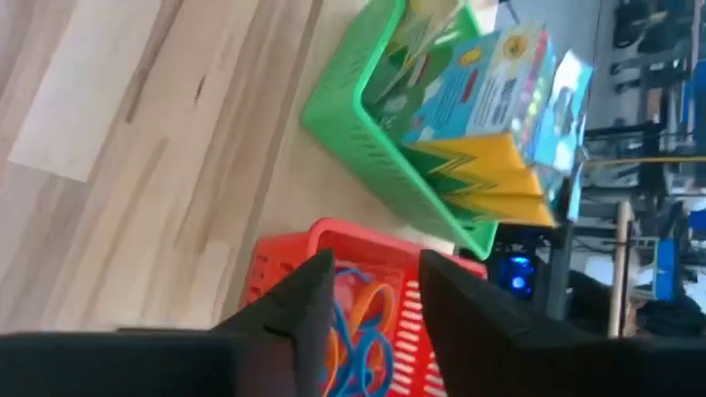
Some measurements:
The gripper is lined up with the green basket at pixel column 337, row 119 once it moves 1.8 centimetres to the left and 3.2 centimetres up.
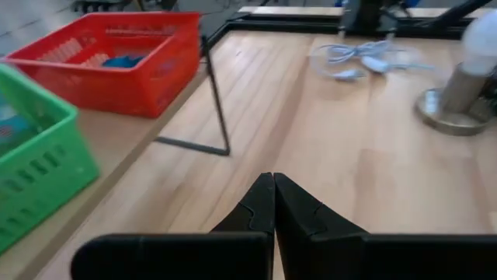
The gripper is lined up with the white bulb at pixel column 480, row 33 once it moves 26.6 centimetres to the right and 7.6 centimetres up.
